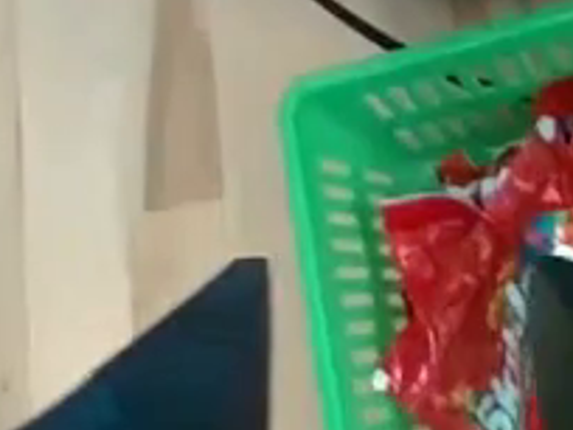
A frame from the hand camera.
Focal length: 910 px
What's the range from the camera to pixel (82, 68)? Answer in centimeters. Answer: 33.5 centimeters
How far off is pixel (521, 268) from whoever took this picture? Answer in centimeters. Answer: 20.5 centimeters
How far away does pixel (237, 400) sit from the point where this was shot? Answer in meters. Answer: 0.081 meters
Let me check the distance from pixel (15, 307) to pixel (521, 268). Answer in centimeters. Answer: 19.9 centimeters
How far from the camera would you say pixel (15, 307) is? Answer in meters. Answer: 0.334 meters
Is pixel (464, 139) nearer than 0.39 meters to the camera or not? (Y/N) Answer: Y
